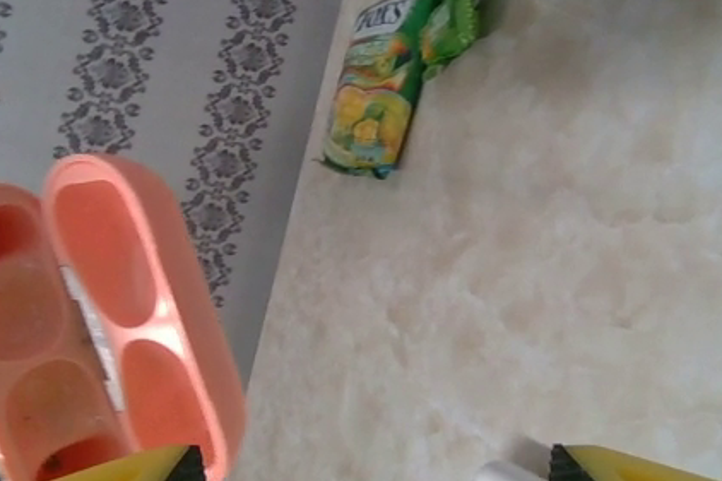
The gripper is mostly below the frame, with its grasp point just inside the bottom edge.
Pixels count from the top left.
How much should the hand move in the plane at right angles to the fingers to point right at the case located at x=82, y=303, in millimeters?
53mm to the left and 7mm up

How deep is the case located at x=82, y=303 relative to the fingertips, in the gripper's pointing direction, in millimeters?
around 34mm

